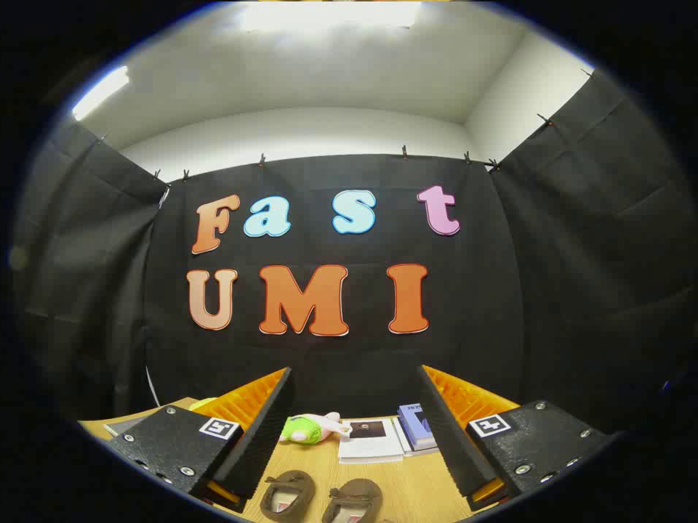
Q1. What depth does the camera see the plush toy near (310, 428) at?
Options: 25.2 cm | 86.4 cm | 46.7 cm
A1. 46.7 cm

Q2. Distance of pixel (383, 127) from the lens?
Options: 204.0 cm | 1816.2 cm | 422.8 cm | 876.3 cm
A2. 204.0 cm

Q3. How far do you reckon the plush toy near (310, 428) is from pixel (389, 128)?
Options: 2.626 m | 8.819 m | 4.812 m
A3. 2.626 m

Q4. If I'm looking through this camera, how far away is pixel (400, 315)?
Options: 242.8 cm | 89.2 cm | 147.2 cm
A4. 89.2 cm

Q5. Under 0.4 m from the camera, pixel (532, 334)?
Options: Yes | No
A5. No

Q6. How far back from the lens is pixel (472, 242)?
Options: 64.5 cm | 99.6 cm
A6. 99.6 cm

